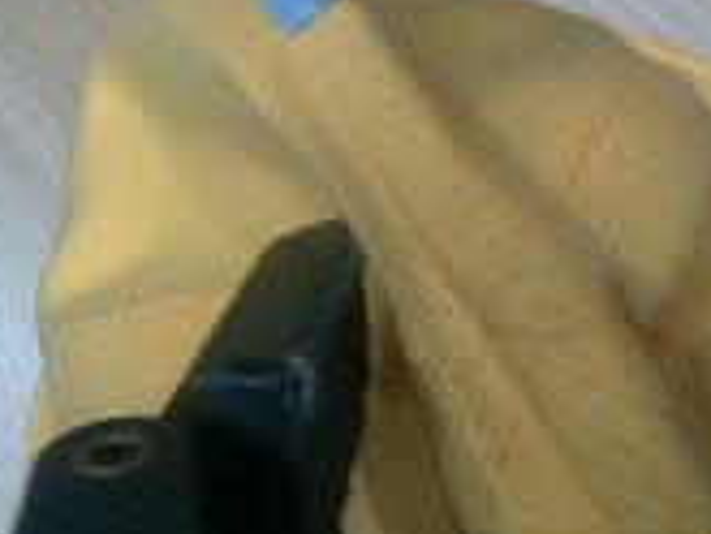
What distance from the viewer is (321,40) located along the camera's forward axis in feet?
0.39

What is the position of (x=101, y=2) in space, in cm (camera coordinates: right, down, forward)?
(-6.4, -6.7, 24.6)

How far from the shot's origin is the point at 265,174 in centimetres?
12.8

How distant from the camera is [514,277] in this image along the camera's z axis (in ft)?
0.31

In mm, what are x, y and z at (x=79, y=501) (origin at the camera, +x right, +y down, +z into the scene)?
(-18, 16, 65)

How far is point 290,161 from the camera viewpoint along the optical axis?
12.6 centimetres

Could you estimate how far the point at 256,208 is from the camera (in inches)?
5.02

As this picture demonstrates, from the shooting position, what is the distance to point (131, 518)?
0.209 feet

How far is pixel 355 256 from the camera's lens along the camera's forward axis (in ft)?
0.32

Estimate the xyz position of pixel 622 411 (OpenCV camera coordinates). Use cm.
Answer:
(2.5, 1.4, 8.6)

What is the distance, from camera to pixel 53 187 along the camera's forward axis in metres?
0.23

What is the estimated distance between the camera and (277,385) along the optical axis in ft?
0.24
